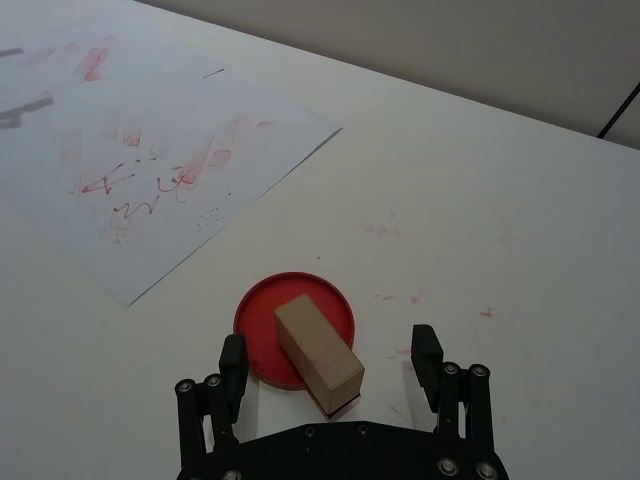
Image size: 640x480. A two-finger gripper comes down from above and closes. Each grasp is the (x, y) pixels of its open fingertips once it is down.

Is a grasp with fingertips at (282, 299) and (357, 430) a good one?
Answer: Yes

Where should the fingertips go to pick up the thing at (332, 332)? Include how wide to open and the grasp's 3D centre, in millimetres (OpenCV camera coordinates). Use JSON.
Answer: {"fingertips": [[279, 383], [348, 337]], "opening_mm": 43, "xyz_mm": [-1, 61, 201]}

